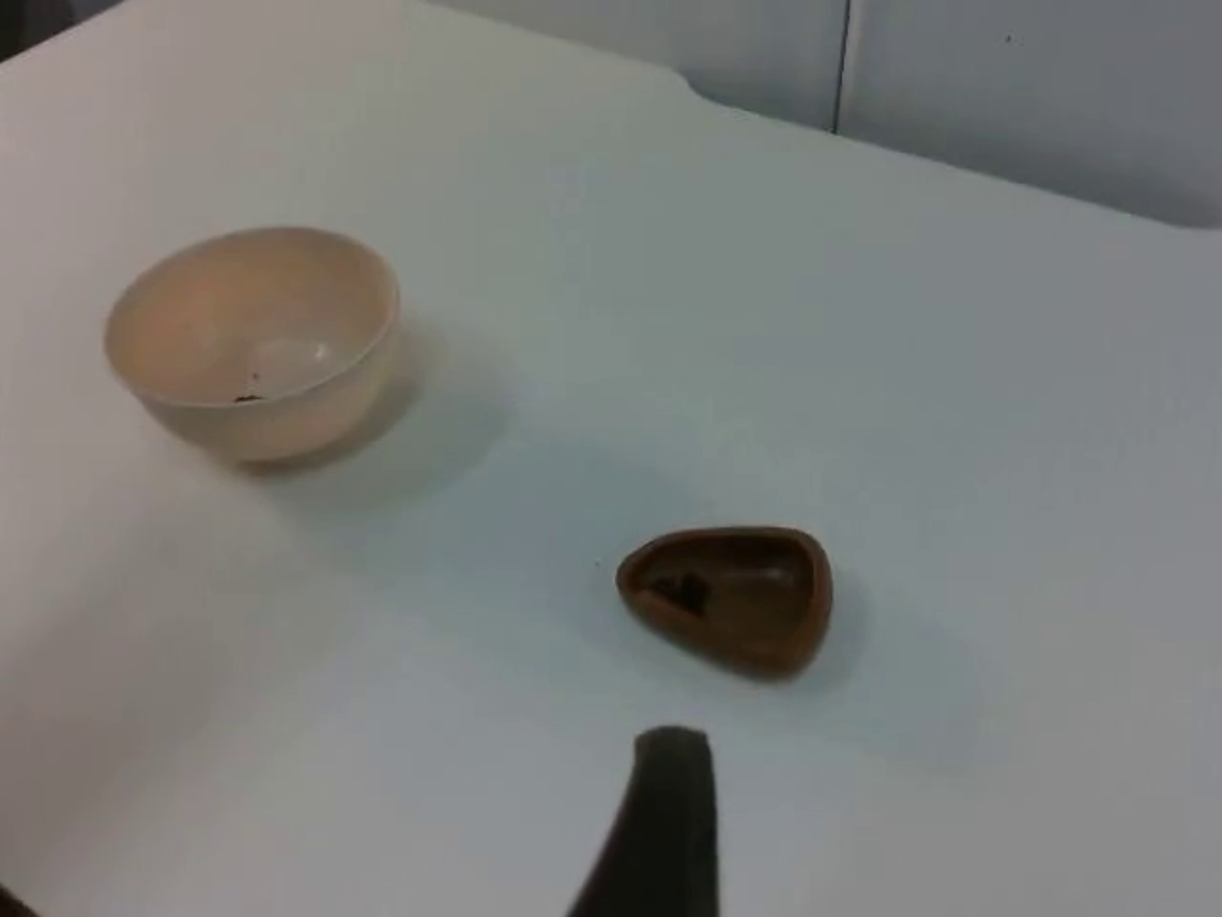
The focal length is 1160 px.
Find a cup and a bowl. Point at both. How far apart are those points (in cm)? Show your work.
Cup: at (730, 598), depth ≈ 52.3 cm
Bowl: at (254, 342), depth ≈ 65.5 cm
Offset in the image plane ≈ 28.5 cm
Depth offset = 65.5 - 52.3 = 13.2 cm
Straight-line distance = √(offset in the image plane² + depth offset²) = √(28.5² + 13.2²) = 31.4 cm
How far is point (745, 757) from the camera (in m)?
0.474
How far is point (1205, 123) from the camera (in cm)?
70.3
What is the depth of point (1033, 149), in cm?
77.4
